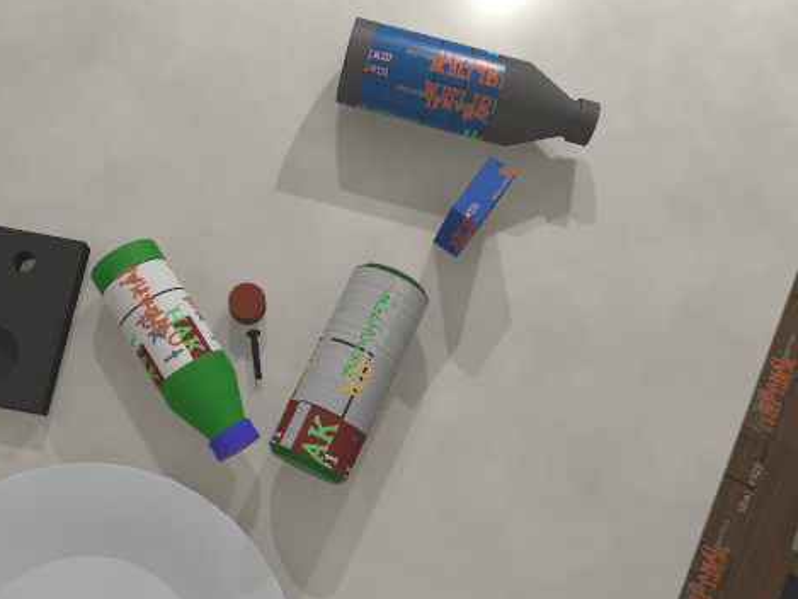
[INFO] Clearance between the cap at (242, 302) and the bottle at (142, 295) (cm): 1.9 centimeters
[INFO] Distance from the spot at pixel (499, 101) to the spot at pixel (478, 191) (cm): 7.1 centimeters
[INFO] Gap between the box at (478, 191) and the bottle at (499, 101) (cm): 3.1 centimeters
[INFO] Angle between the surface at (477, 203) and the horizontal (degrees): 1 deg
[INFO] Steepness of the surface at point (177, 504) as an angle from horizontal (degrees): 20 deg
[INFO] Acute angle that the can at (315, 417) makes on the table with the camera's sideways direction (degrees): 66 deg
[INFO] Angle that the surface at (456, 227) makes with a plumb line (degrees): 0 deg
